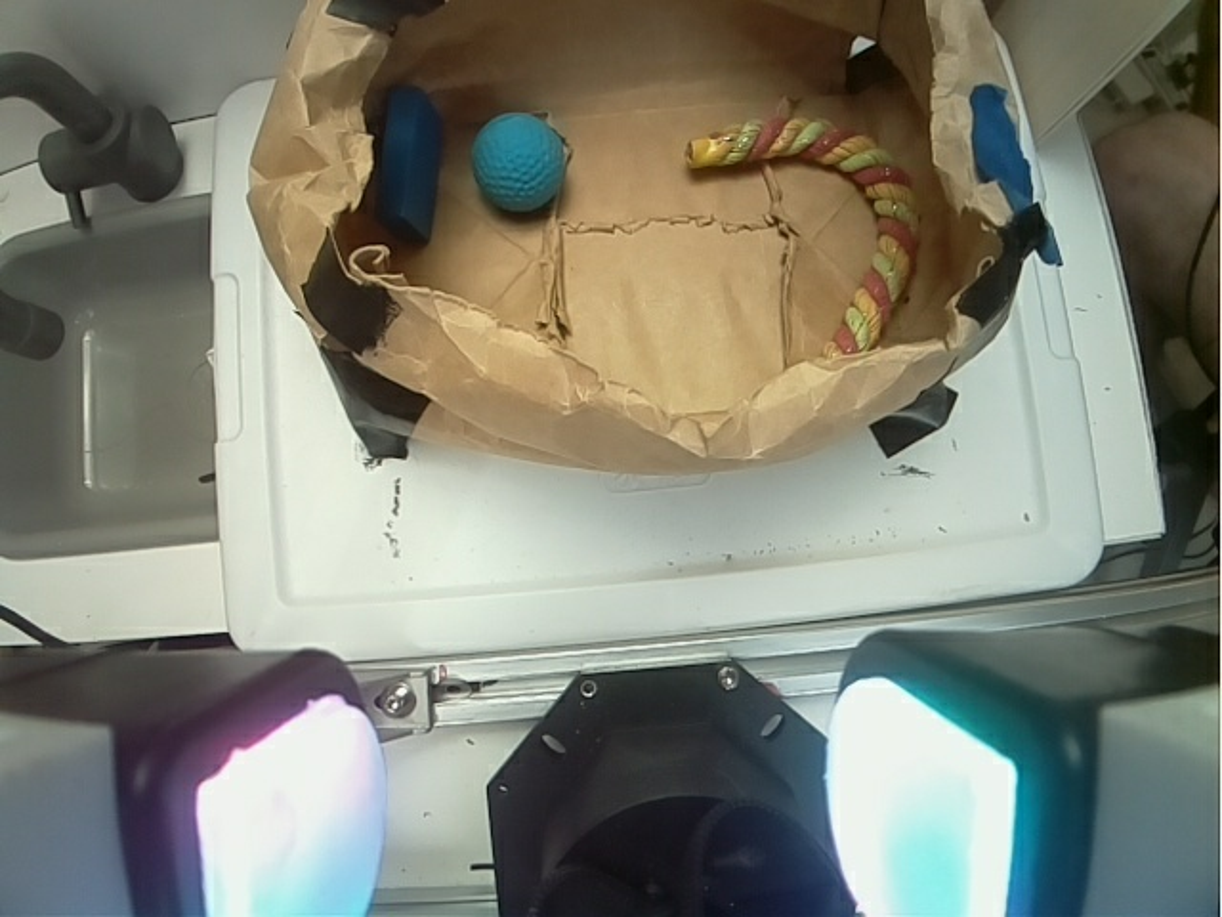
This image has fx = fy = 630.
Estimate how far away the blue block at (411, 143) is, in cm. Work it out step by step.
Actual span ~ 6.9 cm
Endpoints: (403, 240), (416, 87)
Apparent span = sqrt((416 - 403)**2 + (240 - 87)**2) = 154 px
Distance from the camera = focal length * actual span / apparent span = 630 * 6.9 / 154 = 28.2 cm
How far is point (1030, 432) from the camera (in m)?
0.28
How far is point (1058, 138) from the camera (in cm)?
30.0
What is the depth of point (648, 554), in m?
0.28
